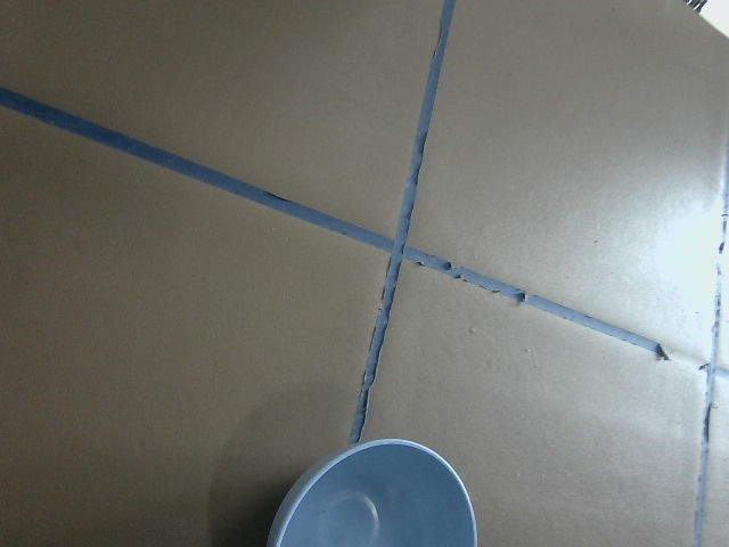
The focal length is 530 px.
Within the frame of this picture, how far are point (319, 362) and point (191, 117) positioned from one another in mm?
179

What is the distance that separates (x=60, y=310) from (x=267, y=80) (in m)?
0.197

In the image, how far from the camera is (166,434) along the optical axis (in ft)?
1.015

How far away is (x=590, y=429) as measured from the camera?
0.466m

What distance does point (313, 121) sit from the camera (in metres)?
0.377

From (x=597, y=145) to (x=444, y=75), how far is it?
0.594 feet

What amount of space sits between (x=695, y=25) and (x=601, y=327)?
1.324ft

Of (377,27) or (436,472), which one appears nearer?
(436,472)

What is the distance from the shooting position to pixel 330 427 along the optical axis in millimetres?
357

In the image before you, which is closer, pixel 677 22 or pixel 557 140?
pixel 557 140

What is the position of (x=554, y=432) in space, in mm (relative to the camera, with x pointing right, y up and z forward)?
(159, -131, 446)

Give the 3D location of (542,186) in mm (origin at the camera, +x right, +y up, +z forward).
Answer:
(159, 81, 473)

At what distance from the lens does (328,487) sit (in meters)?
0.334

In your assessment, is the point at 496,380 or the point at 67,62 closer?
the point at 67,62

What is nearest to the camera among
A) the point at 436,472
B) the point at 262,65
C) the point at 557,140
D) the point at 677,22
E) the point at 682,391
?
the point at 436,472

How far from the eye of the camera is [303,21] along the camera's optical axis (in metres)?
0.381

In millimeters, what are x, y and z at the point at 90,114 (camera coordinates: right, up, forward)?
(-161, 95, 311)

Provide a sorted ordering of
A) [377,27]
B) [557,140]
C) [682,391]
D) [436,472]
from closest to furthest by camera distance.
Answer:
[436,472] < [377,27] < [557,140] < [682,391]

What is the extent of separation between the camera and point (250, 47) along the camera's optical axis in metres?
0.361

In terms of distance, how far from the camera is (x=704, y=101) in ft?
1.997

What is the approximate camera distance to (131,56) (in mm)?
325

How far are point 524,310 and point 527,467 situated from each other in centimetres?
12.8

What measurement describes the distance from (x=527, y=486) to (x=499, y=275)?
172 millimetres
